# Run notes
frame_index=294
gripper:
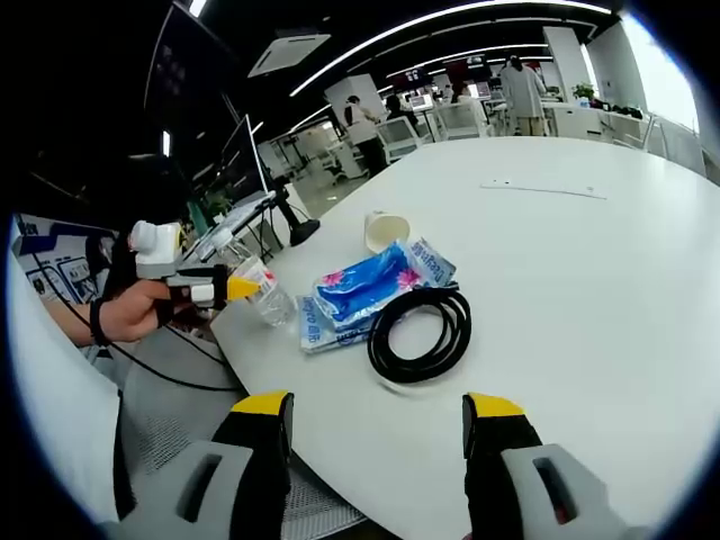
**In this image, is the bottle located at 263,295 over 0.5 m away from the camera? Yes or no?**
no

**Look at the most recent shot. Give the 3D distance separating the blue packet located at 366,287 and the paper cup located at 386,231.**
0.120 m

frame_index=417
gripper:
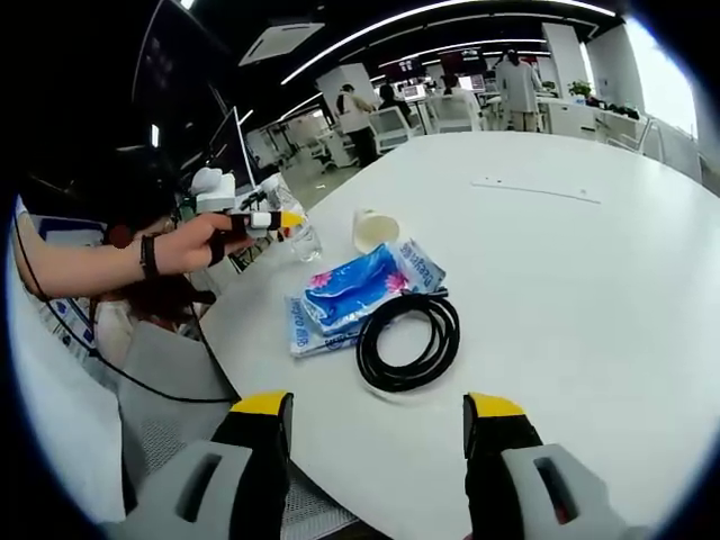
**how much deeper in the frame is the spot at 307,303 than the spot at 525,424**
0.227 m

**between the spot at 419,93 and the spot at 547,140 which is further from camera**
the spot at 419,93

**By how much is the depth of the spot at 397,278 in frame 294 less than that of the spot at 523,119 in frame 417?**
1.456 m

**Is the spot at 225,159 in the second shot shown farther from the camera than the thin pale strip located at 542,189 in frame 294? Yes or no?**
yes

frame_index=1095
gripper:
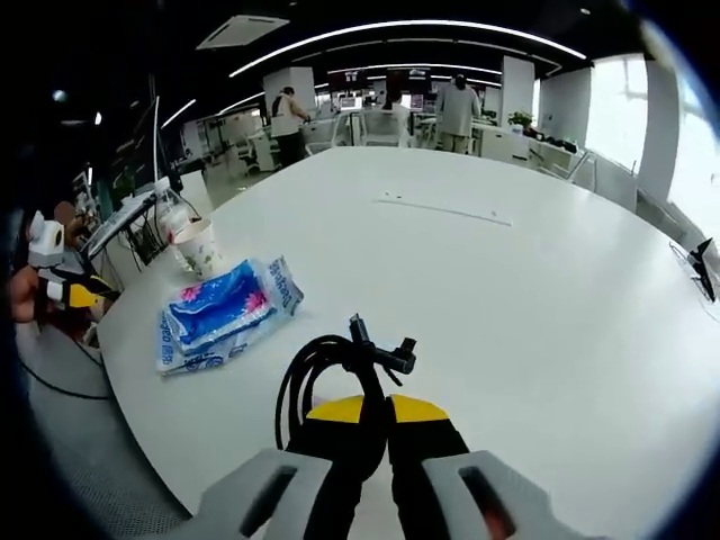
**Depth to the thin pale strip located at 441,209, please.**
0.433 m

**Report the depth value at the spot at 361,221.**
0.410 m

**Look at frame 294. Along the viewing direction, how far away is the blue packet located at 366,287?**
0.307 m

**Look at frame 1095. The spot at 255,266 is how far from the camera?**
0.262 m

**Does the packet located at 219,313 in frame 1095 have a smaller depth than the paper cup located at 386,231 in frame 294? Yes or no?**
yes

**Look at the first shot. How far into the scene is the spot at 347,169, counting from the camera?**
3.735 m

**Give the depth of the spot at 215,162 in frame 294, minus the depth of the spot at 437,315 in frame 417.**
3.601 m

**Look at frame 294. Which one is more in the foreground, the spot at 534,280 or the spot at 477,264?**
the spot at 534,280

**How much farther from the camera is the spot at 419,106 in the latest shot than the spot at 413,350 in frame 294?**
2.285 m

